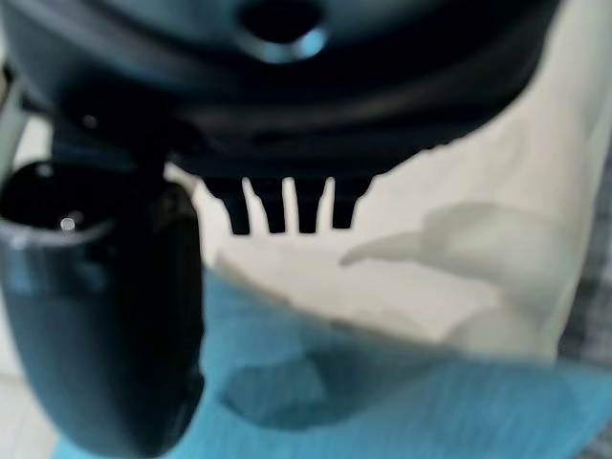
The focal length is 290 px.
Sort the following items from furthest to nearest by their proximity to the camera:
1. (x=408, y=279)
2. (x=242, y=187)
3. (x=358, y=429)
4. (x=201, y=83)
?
(x=408, y=279), (x=358, y=429), (x=242, y=187), (x=201, y=83)

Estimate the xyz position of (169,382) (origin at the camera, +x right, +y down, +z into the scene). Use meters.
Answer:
(-0.043, 0.045, 0.092)

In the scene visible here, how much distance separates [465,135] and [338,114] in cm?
3.0

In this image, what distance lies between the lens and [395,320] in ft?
0.832

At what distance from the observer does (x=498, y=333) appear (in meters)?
0.226

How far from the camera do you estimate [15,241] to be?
0.202ft

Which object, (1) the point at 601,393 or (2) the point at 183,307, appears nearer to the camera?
(2) the point at 183,307

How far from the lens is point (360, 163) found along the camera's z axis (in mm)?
73

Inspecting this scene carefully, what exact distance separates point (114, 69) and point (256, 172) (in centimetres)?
3.6

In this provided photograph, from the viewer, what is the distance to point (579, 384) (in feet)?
0.410

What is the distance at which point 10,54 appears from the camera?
50 millimetres

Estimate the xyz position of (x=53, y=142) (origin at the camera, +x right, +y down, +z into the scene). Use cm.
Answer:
(-5.6, -2.2, 6.3)

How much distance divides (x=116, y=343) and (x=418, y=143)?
9.1 centimetres

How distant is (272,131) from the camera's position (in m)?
0.060

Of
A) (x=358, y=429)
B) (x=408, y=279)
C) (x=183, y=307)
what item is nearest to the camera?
(x=183, y=307)

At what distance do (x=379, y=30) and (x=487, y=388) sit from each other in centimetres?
15.7

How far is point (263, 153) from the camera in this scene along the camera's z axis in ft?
0.223

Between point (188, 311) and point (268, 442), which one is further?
point (268, 442)

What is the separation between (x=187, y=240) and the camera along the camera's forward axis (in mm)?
86

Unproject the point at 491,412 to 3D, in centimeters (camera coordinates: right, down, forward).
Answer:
(8.3, 7.7, 12.7)

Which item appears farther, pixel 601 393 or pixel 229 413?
pixel 229 413

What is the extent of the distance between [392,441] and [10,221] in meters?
0.157

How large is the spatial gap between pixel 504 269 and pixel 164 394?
0.812ft
